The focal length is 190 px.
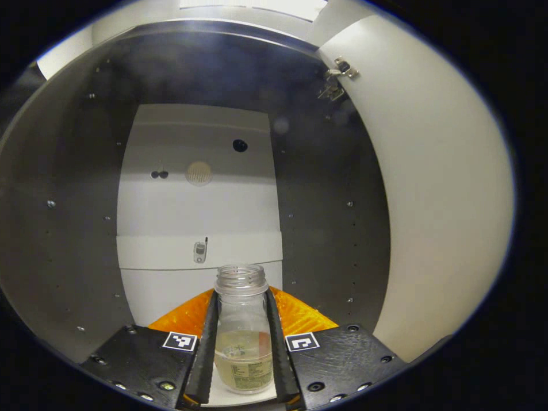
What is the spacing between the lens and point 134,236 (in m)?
0.273

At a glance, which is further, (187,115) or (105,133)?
(187,115)

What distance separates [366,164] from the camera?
8.20 inches

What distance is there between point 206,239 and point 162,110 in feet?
1.250

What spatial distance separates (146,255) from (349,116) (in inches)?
17.14

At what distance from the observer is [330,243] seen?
27.4cm

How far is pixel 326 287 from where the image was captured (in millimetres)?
271

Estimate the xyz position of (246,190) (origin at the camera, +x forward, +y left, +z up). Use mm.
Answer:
(402, 59, 38)

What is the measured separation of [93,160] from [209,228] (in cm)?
26.1

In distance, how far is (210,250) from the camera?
33.9cm

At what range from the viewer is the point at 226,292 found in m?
0.114

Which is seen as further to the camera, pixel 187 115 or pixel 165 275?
pixel 187 115

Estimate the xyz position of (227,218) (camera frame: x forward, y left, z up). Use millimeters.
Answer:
(370, 94, -30)

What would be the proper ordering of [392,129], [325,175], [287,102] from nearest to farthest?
1. [392,129]
2. [325,175]
3. [287,102]

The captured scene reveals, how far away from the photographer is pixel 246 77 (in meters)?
0.297

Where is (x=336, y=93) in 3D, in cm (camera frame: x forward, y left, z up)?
(22.8, -10.5, 19.6)

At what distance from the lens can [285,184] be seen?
397 millimetres

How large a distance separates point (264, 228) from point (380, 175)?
277mm

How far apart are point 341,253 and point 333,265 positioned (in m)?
0.028

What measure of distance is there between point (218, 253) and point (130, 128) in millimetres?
381

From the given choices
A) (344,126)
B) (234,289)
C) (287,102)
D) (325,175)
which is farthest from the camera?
(287,102)

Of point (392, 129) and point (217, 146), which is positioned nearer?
point (392, 129)

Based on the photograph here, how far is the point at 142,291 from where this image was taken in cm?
25.7
